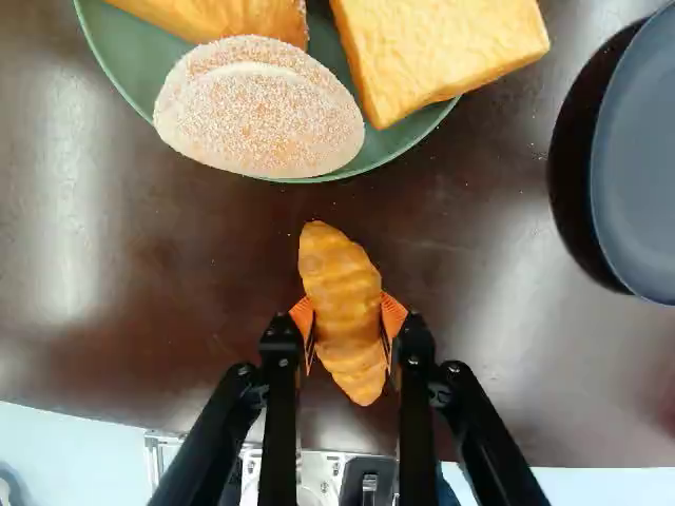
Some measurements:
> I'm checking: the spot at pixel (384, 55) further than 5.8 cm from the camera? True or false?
true
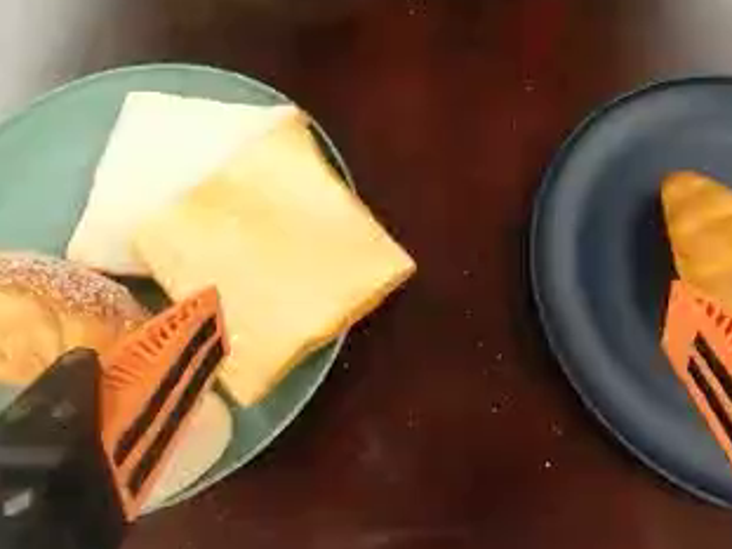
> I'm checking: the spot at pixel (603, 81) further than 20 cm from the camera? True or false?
true
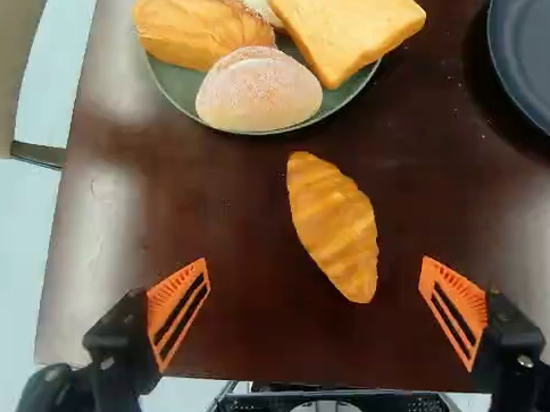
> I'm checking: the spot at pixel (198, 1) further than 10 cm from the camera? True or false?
true
